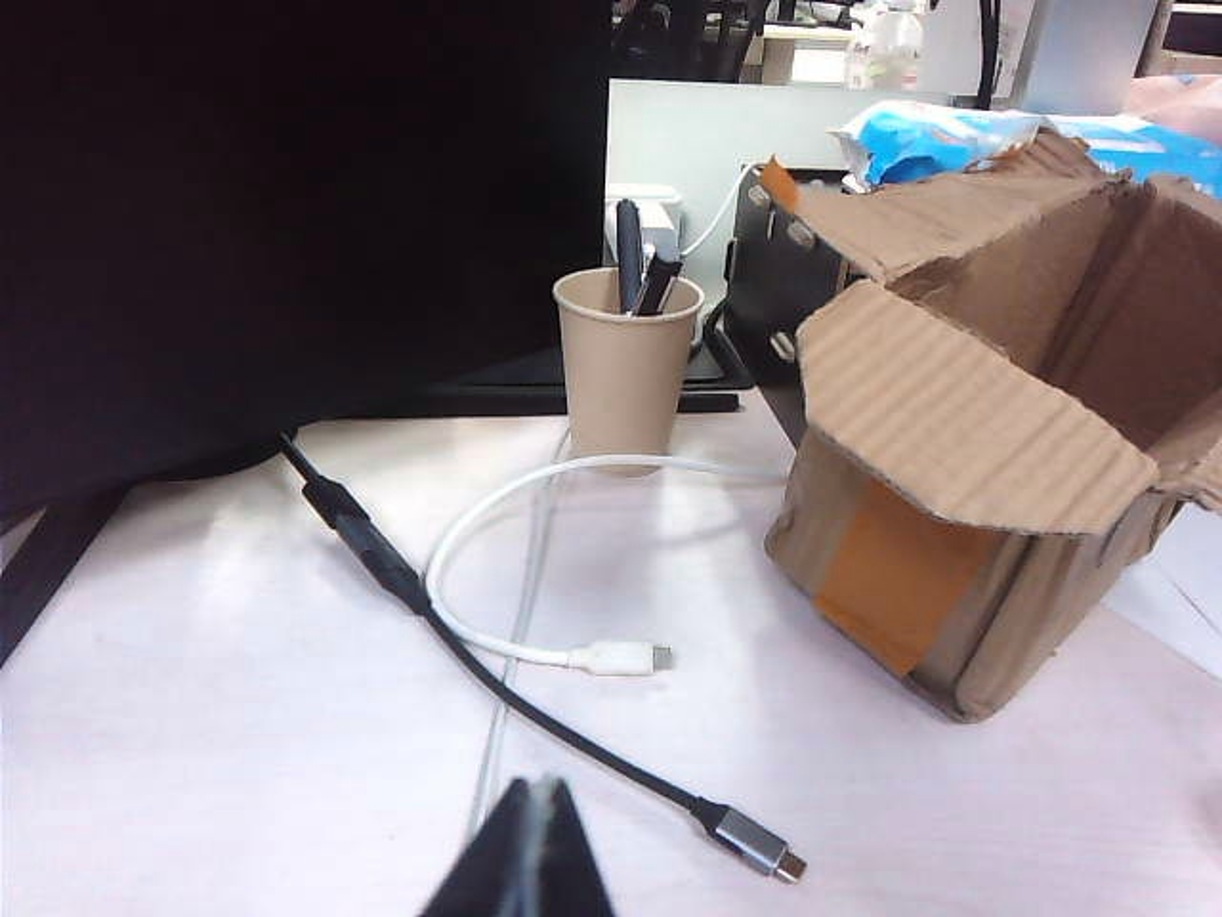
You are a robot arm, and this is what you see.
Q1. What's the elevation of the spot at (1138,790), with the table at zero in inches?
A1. 0.0

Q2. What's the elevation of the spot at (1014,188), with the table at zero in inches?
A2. 6.3

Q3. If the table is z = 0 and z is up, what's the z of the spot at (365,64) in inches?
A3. 7.7

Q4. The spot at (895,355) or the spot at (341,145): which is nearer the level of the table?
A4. spot at (895,355)

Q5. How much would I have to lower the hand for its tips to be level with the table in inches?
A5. 6.0

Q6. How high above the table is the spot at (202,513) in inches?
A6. 0.0

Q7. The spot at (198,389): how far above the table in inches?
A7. 3.1

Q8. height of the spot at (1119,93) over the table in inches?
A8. 6.9

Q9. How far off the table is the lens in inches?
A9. 9.2

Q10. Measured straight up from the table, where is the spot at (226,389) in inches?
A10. 3.0

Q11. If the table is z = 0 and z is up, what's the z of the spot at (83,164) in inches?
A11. 6.6

